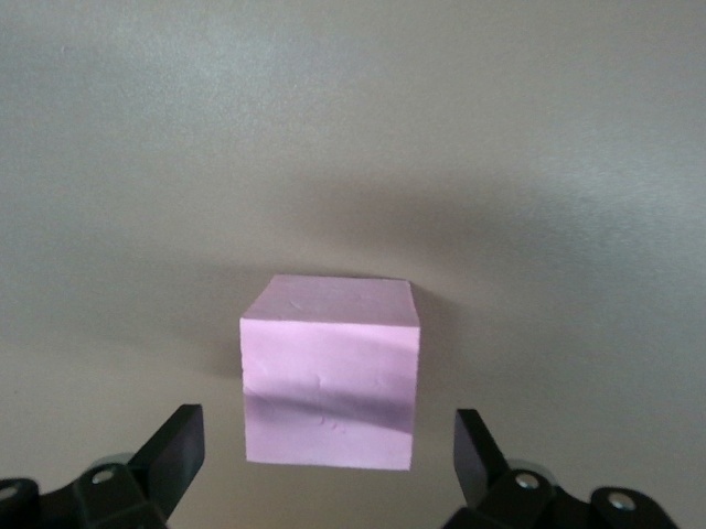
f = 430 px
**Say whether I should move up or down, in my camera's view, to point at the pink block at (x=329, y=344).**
up

